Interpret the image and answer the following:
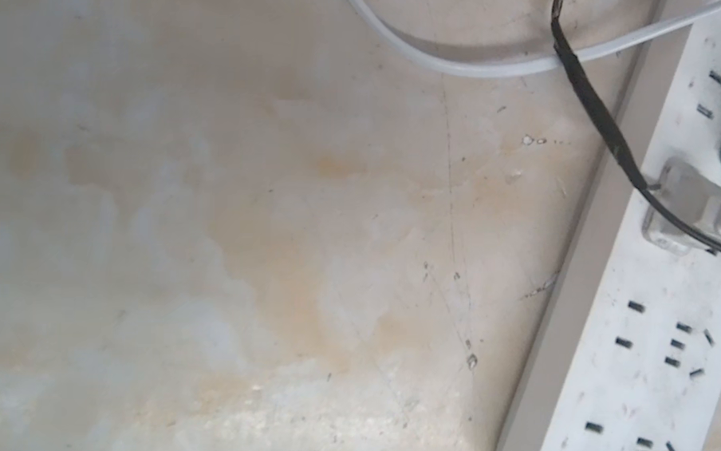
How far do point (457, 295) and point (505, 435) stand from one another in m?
0.052

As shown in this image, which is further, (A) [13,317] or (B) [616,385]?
(B) [616,385]

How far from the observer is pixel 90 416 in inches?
6.63

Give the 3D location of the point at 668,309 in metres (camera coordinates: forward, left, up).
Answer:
(0.179, -0.109, -0.028)

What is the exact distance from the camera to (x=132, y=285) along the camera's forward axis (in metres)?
0.164

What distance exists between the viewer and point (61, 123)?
0.496 ft

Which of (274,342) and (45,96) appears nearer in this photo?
(45,96)

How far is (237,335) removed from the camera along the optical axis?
17.3 cm

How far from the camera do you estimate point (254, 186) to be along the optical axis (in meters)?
0.166

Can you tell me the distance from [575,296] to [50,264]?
15.6cm

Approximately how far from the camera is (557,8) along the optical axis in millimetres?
167

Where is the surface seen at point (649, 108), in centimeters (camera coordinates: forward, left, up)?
(17.0, -10.1, 3.8)

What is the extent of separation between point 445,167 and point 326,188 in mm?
40

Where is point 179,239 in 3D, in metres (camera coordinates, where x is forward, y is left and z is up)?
(0.164, 0.049, -0.003)

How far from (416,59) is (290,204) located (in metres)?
0.057

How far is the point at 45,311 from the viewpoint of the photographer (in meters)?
0.160

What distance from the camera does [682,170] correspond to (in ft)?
0.539

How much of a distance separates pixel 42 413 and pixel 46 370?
0.011 meters

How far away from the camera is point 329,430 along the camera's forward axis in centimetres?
18.6

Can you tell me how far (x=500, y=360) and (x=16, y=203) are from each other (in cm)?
15.4

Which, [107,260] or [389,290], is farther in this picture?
[389,290]
